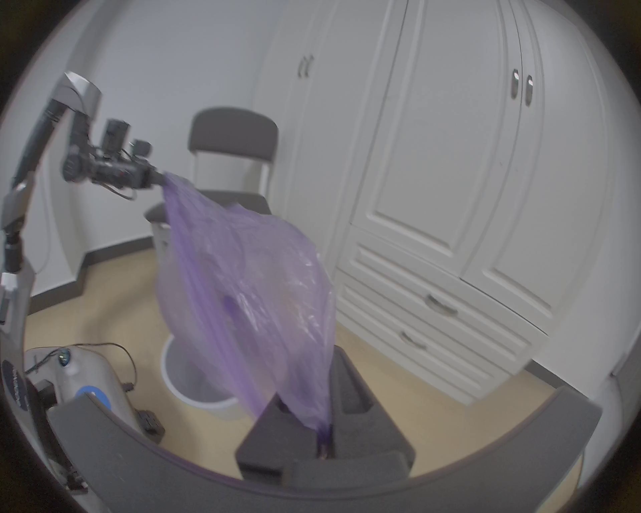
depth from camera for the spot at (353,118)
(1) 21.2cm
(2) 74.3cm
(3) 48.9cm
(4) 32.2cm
(3)
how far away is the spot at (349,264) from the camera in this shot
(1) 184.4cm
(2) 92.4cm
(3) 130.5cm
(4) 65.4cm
(4)
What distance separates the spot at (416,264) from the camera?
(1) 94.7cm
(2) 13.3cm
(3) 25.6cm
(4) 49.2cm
(4)
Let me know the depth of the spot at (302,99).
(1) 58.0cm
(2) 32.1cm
(1)
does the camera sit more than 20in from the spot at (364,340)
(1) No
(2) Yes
(2)
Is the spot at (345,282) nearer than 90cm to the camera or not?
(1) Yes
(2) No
(1)
